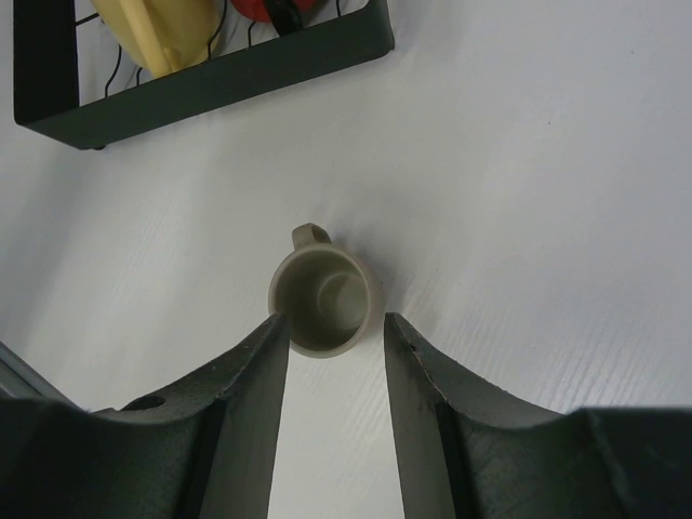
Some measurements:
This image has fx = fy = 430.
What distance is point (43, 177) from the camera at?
Depth: 16.0 inches.

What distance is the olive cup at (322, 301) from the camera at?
Depth: 11.6 inches.

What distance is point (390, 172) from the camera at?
Depth: 11.7 inches.

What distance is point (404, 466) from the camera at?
Depth: 4.1 inches.

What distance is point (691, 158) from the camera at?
Depth: 9.5 inches.

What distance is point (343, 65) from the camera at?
Depth: 11.5 inches.

